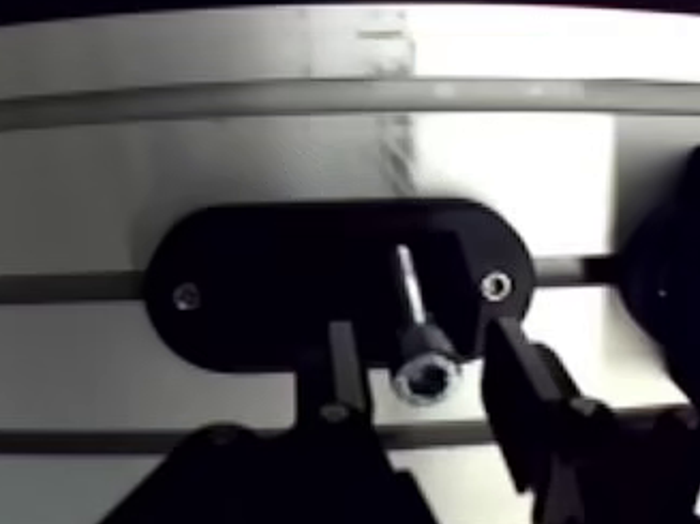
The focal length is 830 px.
[request] how far the black oval holder located at (x=232, y=283) from the surface at (x=262, y=379)
[reply] 35 mm
[request] Estimate the real-world distance between the surface at (x=660, y=163) and the surface at (x=61, y=460).
[reply] 199 mm
[request] If I'm looking through this camera, how far away is the surface at (x=660, y=163)?
[reply] 222 mm
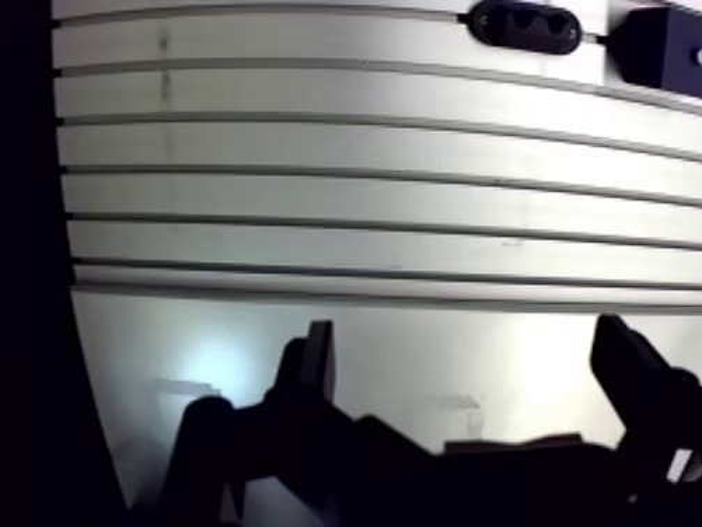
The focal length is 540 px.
[request] how far the surface at (x=516, y=212) from the block located at (x=678, y=55)
[reply] 219 mm
[request] Estimate the real-world distance between the surface at (x=80, y=52) and the surface at (x=669, y=332).
[reply] 694 mm
[request] If I'm looking through this camera, how far away is the surface at (x=516, y=212)?
[reply] 502 mm
